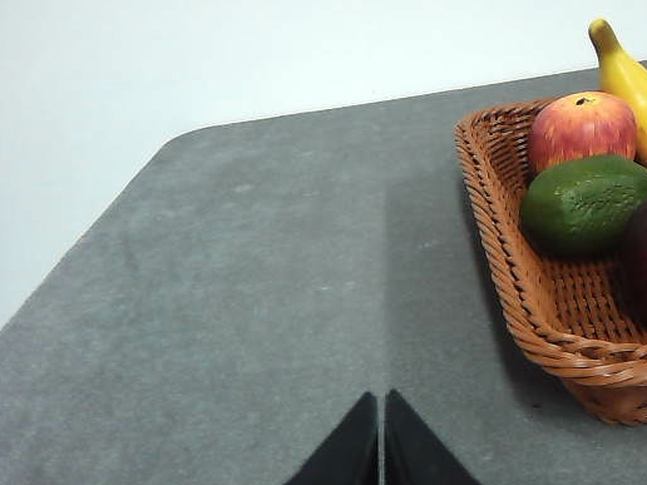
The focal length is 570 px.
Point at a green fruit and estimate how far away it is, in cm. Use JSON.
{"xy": [579, 202], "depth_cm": 31.2}
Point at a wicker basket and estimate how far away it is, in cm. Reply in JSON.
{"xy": [571, 321], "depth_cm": 29.5}
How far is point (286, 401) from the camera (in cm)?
29.3
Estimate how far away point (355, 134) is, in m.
0.622
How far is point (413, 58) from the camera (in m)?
0.676
